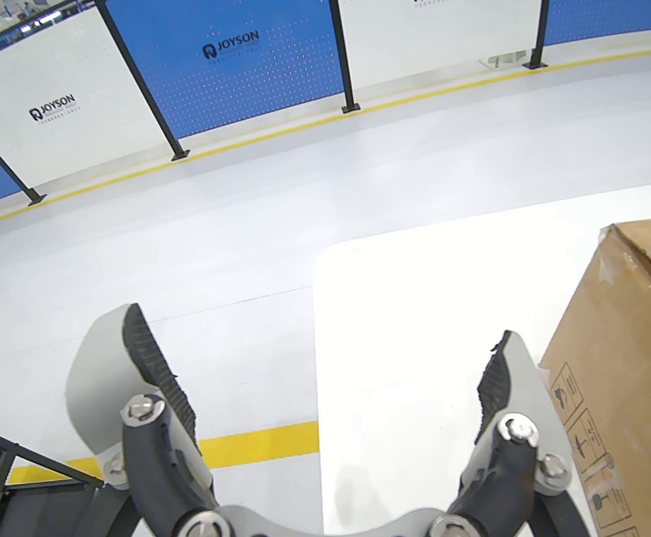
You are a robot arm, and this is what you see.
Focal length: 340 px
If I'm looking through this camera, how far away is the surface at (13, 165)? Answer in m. 2.74 m.
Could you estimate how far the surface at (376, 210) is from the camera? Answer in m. 1.74 m.
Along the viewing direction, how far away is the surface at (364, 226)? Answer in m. 1.67 m.
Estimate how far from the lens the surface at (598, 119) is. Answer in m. 1.96 m.
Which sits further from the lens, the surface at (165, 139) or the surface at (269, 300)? The surface at (165, 139).
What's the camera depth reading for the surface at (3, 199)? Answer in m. 2.96 m.
